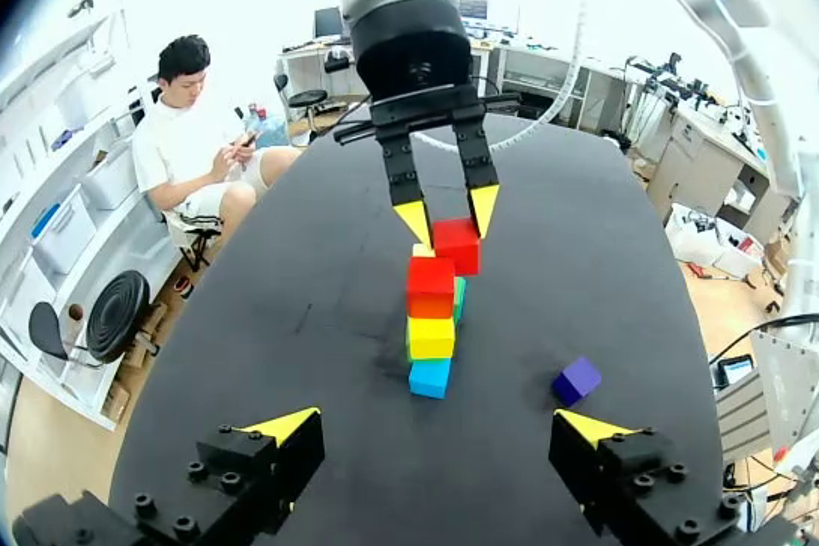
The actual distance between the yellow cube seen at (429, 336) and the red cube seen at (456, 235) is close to 7.2 centimetres.
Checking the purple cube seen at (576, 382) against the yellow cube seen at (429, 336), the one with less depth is the yellow cube.
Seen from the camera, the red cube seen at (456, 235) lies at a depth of 21.9 centimetres.
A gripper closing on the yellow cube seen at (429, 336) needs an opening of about 3.2 centimetres.
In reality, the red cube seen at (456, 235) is 3.0 centimetres wide.
